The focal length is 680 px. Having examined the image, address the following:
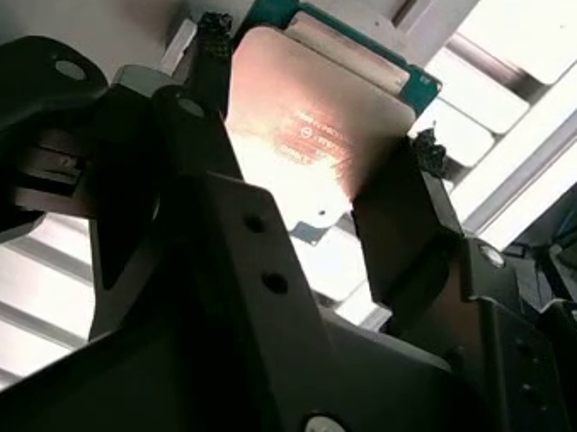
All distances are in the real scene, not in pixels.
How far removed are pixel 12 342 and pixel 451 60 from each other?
0.222 metres

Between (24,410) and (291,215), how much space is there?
10.3 cm

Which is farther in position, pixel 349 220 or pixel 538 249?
pixel 538 249

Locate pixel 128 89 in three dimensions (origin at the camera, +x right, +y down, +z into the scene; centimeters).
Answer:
(-2.7, -2.2, 11.4)

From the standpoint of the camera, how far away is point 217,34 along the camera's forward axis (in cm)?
13.4

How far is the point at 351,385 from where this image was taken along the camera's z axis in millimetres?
72

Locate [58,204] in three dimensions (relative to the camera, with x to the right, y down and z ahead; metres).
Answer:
(-0.036, -0.002, 0.104)

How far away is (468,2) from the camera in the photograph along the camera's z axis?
205 mm

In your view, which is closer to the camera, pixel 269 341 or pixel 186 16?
pixel 269 341

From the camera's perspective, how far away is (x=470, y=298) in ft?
0.347

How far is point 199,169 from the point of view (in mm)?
94

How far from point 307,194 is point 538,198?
0.446ft

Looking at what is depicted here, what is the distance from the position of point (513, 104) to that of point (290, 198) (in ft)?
0.379

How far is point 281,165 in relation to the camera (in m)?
0.151

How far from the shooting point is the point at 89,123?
0.103 metres

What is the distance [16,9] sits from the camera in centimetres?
20.3

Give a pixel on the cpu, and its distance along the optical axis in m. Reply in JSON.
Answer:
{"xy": [310, 133], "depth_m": 0.147}

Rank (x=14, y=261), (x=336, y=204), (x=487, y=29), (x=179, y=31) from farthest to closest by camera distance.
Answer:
(x=14, y=261)
(x=487, y=29)
(x=179, y=31)
(x=336, y=204)
